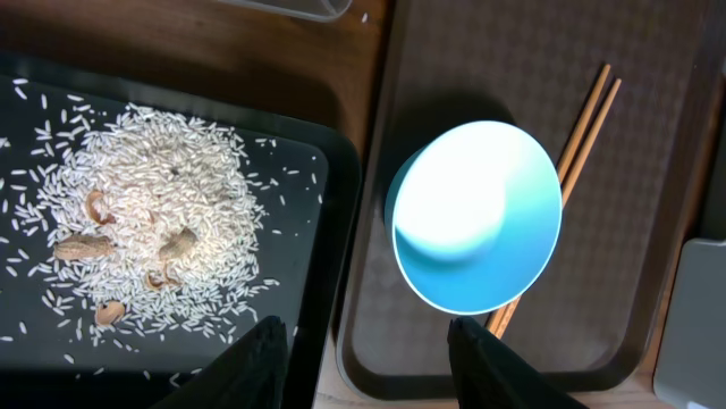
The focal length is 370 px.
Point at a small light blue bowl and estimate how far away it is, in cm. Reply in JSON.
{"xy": [472, 215], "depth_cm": 26.8}
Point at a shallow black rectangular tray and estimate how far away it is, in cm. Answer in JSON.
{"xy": [303, 256], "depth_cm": 24.1}
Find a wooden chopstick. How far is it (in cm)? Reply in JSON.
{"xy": [568, 174], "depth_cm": 29.6}
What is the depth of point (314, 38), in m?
0.225
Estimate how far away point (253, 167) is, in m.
0.223
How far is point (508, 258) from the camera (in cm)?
25.8
